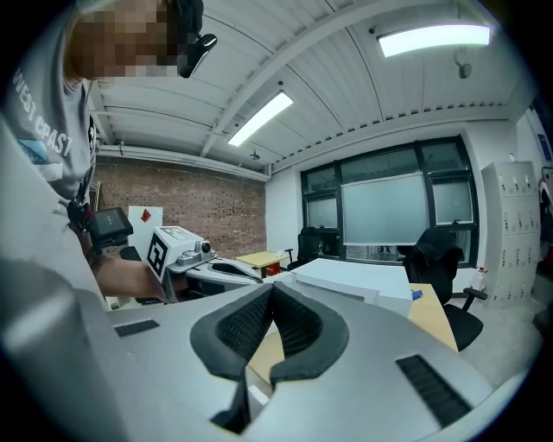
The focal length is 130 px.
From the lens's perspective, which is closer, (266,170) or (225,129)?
(225,129)

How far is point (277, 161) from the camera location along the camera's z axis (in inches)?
132.20

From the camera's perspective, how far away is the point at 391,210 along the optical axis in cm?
196.1

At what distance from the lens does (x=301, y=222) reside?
3.263 metres

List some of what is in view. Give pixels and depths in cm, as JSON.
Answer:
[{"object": "microwave", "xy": [354, 275], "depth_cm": 44.9}]

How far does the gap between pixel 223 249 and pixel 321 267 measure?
2.857 m

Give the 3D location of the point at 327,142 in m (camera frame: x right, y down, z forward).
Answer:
(1.089, -1.638, 2.387)

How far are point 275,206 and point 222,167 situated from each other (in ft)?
5.646

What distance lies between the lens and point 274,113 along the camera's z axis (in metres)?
1.311

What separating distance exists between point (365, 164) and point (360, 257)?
6.492ft

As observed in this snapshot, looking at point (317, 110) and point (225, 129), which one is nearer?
point (317, 110)

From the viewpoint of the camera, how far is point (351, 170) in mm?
2553

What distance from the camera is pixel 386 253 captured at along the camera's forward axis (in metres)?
2.046

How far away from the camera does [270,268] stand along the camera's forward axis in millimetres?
3015

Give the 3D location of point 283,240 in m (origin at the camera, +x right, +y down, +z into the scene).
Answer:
(0.238, 0.512, 3.440)

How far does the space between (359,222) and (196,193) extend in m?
3.510

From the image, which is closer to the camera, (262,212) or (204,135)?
(204,135)

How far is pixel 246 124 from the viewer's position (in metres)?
1.486
